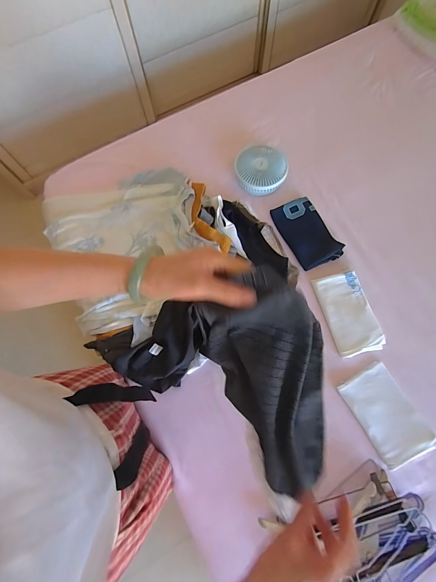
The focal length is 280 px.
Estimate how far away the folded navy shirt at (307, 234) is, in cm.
93.7
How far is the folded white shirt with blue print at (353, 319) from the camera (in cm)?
85.8
